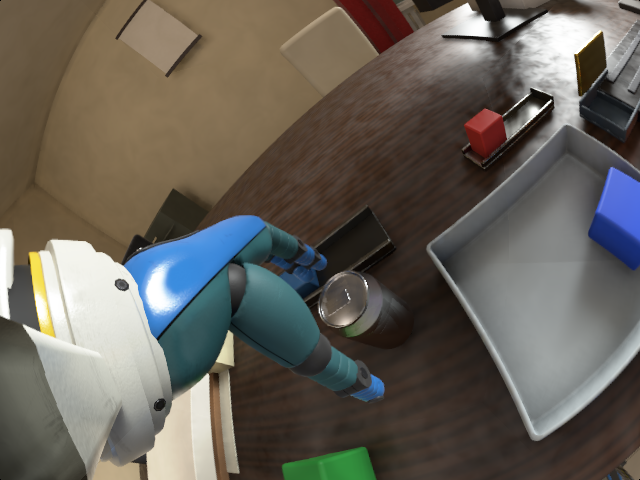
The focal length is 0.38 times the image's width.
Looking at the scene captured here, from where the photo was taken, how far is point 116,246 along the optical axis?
2.524 meters

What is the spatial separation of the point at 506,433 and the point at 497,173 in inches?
12.20

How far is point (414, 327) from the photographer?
24.7 cm

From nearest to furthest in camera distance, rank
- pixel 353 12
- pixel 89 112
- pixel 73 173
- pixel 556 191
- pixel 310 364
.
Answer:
pixel 310 364 → pixel 556 191 → pixel 353 12 → pixel 89 112 → pixel 73 173

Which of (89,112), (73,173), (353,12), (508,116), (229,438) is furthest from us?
(73,173)

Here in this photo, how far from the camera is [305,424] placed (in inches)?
10.24

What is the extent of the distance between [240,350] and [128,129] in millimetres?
2687

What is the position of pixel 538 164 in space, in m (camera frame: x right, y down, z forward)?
(0.255, -0.088, 0.189)

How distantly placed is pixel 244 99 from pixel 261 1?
102.2cm

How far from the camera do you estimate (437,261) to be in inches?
8.59

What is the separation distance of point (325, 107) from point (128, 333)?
93.1 cm

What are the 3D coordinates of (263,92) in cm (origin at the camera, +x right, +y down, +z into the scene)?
(-54.6, -142.4, 197.9)

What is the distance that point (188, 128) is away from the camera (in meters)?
2.009

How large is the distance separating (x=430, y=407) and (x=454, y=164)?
32.8 cm

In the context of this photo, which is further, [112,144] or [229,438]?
[112,144]

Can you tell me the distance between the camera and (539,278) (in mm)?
169

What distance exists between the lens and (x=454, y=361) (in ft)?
0.647

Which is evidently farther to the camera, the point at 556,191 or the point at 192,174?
the point at 192,174

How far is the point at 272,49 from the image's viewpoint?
170.9 centimetres

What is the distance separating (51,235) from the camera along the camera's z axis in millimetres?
1630

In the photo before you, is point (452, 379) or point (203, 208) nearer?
point (452, 379)

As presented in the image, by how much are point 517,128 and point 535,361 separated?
12.48 inches

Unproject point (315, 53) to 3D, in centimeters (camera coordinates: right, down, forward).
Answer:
(-2.6, -108.4, 110.5)
